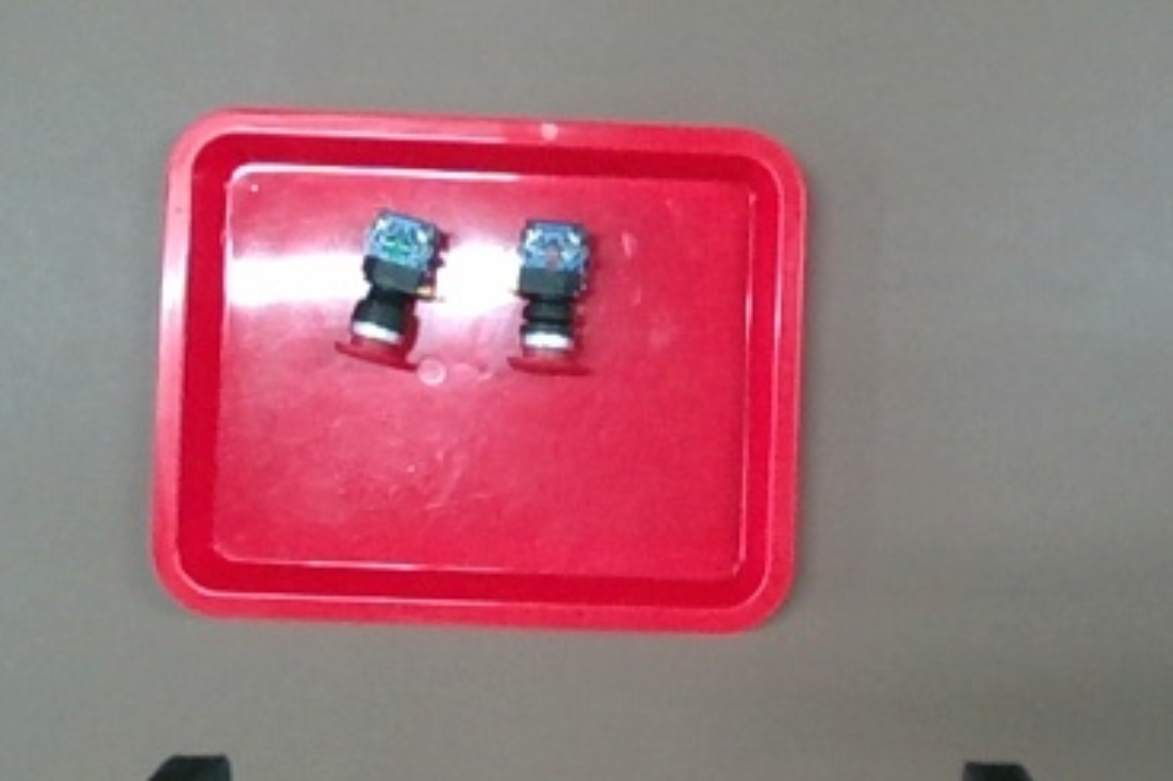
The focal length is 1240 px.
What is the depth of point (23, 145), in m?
0.67
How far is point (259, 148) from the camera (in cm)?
65.4
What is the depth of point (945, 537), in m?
0.68
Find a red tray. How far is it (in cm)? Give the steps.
Location: (451, 486)
Opposite edges: (161, 361), (799, 383)
Span in the image = √((799 - 161)² + (383 - 361)²) = 638 px
Real span ≈ 33.3 cm
Depth = focal length · real span / span in the image = 1240 · 33.3 / 638 = 64.7 cm
